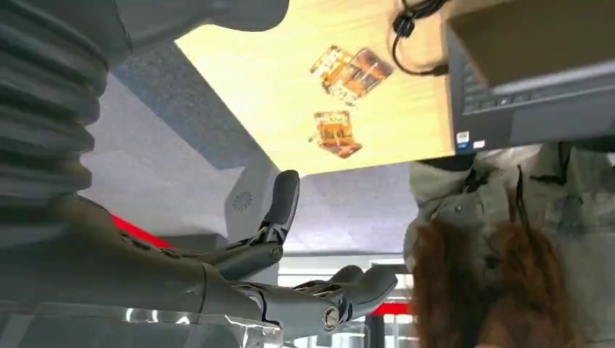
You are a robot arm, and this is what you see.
Tell me how far into the scene the card at (x=333, y=127) sits, measured from the camera. Round it. Answer in a sentence. The camera is 51 centimetres from the card at (x=333, y=127).
What's the minimum gripper opening that fits around the card at (x=333, y=127)? Round it. Answer in a sentence. That'd be about 6 centimetres.
